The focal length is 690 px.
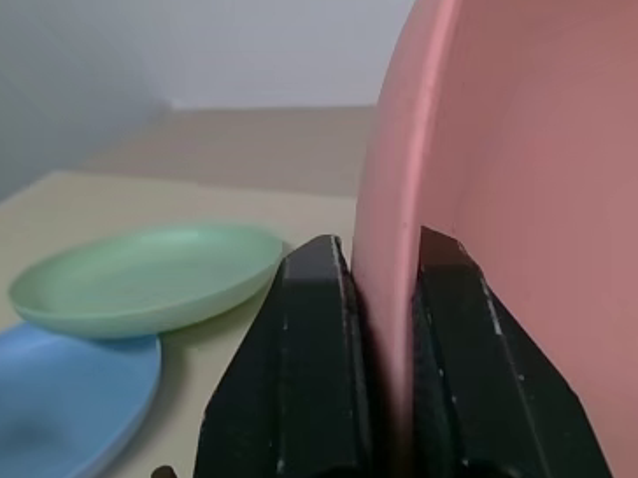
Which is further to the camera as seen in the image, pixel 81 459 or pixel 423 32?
pixel 81 459

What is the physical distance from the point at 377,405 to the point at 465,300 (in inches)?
0.55

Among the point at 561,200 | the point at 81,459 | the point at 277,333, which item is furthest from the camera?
the point at 81,459

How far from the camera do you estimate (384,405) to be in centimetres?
7.1

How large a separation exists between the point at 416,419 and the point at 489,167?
81mm

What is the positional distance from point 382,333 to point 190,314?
378mm

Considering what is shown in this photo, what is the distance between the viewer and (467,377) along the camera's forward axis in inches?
2.52

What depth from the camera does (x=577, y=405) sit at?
0.213ft

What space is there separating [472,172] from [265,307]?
0.228 ft

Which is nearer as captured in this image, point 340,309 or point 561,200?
point 340,309

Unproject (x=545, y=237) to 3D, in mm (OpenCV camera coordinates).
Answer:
(50, 0, 153)

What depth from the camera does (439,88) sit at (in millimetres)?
77

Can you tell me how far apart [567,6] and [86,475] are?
0.32 metres

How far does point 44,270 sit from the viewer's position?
53.4 centimetres

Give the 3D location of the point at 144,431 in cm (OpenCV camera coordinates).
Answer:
(-9.7, 10.7, 38.6)

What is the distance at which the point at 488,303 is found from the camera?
0.231ft

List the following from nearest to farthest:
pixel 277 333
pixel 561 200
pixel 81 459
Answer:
pixel 277 333 < pixel 561 200 < pixel 81 459

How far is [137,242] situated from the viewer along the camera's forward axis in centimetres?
58.3

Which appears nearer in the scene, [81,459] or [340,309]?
[340,309]

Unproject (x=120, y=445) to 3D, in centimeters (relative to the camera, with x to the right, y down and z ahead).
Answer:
(-10.4, 10.8, 36.4)

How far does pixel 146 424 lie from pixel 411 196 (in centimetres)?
35.2

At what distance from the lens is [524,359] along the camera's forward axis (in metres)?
0.07

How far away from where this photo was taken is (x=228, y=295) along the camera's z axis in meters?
0.44
